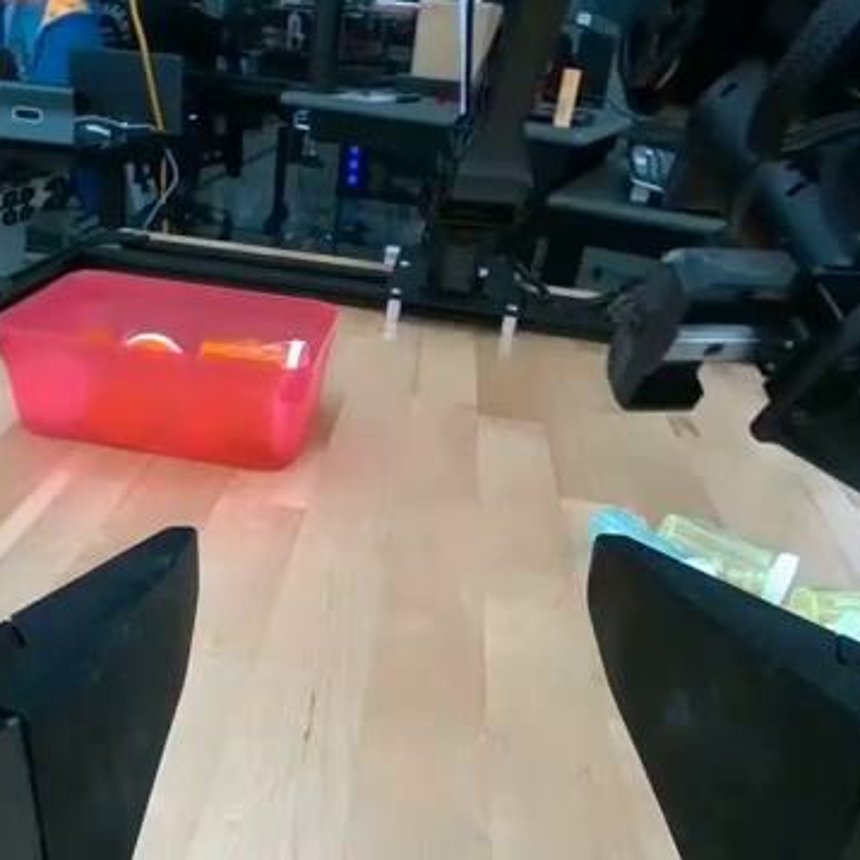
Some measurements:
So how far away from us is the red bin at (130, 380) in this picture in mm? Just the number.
423
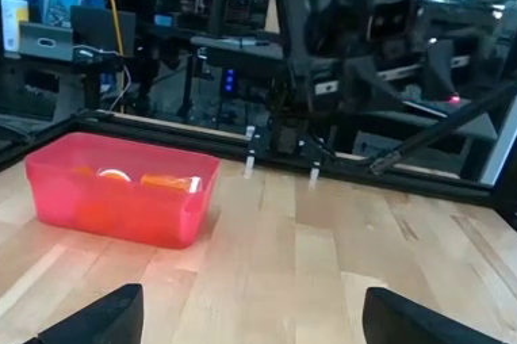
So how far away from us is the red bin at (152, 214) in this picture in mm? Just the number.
422
